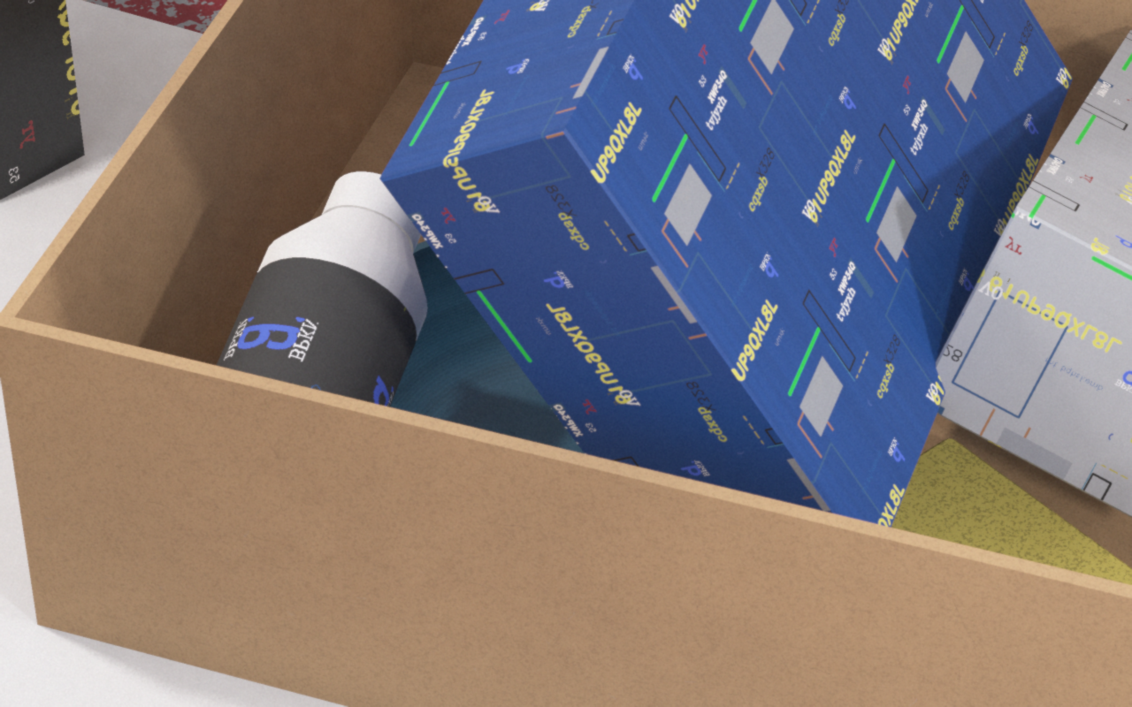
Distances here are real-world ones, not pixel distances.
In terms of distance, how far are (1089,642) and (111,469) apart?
0.28 meters

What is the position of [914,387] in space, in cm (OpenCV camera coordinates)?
(9.8, 1.0, 102.3)

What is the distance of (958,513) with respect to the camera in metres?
1.08

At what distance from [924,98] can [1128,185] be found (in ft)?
0.21

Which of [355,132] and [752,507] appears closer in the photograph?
[752,507]

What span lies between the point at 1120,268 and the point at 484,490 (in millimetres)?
188

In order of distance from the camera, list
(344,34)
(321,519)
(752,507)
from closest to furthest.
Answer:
(752,507) → (321,519) → (344,34)

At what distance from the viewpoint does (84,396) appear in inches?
39.99

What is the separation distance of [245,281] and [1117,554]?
29.6 cm

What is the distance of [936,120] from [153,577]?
0.869 ft

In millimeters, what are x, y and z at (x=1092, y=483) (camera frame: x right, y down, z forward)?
(150, 37, 1031)

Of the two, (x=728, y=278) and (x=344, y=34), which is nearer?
(x=728, y=278)

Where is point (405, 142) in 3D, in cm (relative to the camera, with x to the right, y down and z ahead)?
(-4.3, -5.6, 96.0)

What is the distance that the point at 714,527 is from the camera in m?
0.96

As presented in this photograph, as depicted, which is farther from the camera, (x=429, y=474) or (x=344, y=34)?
(x=344, y=34)

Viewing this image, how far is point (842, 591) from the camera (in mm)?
961

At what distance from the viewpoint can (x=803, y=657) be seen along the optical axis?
0.98 m

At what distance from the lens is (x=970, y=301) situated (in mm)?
1023

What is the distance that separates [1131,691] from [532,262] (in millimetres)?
193

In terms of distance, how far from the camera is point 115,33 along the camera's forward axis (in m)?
1.31

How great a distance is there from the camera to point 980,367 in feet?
3.38

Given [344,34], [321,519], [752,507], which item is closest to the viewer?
[752,507]

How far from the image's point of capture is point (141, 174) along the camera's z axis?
1.08m
